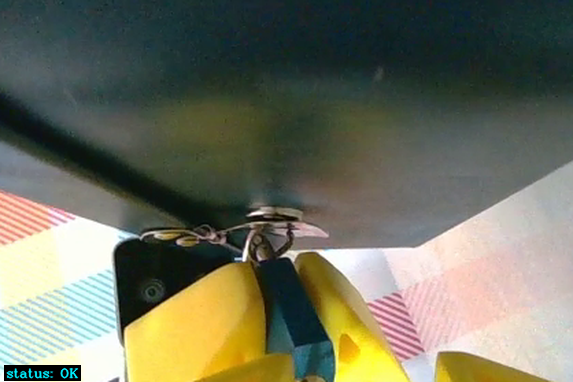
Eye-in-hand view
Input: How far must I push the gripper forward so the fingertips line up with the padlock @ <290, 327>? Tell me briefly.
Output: The padlock @ <290, 327>: 0.6 centimeters.
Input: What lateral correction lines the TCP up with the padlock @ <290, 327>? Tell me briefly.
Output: Estimate: 1.3 centimeters to the left.
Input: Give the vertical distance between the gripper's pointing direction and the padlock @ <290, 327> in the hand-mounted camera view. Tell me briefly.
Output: Go 0.6 centimeters up.
